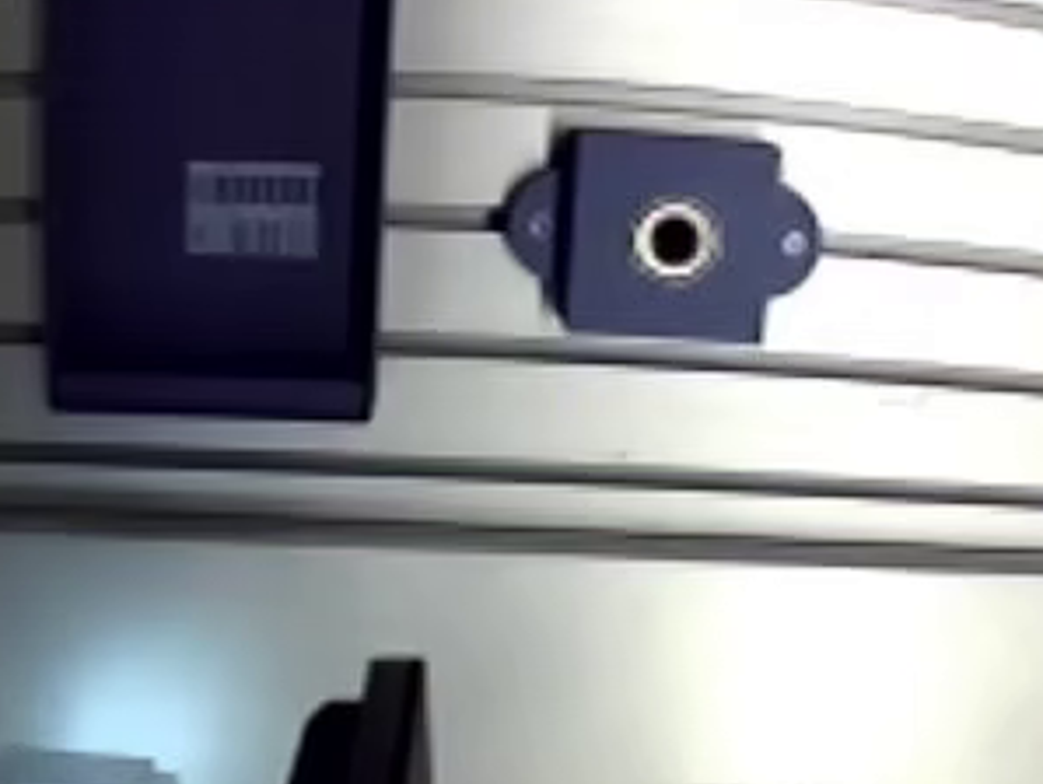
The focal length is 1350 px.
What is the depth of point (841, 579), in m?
0.547
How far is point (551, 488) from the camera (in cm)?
54.0
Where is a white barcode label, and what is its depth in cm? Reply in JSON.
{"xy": [246, 197], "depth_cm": 48.5}
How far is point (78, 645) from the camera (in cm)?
54.3
